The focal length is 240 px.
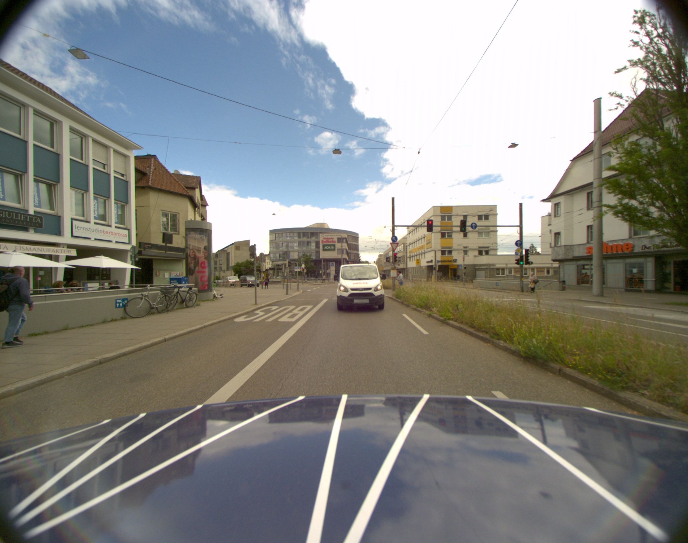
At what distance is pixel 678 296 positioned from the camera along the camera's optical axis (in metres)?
15.9

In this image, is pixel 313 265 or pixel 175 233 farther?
pixel 313 265

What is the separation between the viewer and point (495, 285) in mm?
24902

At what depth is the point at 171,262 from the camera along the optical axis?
66.6 feet

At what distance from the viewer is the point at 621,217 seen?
43.0 feet

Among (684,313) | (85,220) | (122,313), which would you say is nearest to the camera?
(122,313)

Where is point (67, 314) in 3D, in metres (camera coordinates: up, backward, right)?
(-1.06, -6.45, -7.42)

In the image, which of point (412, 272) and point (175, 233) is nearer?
point (175, 233)

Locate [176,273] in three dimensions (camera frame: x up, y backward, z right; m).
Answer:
(0.09, -20.53, -14.36)

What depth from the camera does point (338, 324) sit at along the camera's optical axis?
800 cm

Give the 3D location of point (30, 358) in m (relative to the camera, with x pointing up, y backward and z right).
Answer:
(-1.60, -4.60, -5.99)

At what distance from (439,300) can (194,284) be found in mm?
13415

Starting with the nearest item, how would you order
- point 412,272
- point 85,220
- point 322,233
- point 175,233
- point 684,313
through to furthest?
point 684,313, point 85,220, point 175,233, point 412,272, point 322,233

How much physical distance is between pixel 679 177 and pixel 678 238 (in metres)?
2.88

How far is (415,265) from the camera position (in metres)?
63.0

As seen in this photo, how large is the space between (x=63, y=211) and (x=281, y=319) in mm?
13193

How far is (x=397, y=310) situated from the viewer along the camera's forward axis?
10475 mm

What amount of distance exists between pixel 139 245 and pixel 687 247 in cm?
3049

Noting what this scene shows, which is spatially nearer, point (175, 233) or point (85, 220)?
point (85, 220)

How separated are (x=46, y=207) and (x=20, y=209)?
4.18ft

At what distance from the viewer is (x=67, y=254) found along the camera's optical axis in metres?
11.9

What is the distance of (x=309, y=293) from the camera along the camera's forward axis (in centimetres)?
2107

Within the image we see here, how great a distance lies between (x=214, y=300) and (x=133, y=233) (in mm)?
7057
